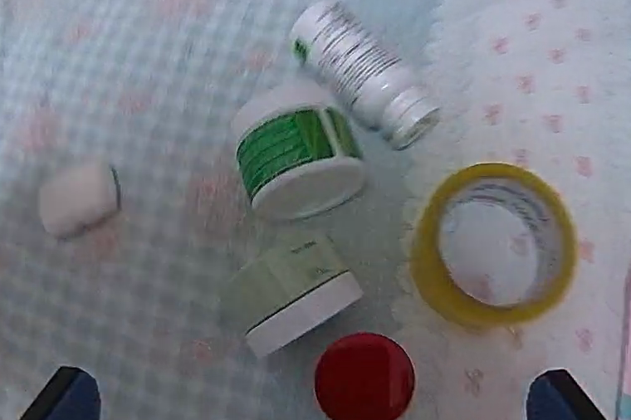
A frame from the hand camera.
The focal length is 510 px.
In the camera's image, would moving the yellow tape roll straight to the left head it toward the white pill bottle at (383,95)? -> yes
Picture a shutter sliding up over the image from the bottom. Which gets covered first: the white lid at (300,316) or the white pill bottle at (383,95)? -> the white lid
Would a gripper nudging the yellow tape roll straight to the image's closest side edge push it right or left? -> right
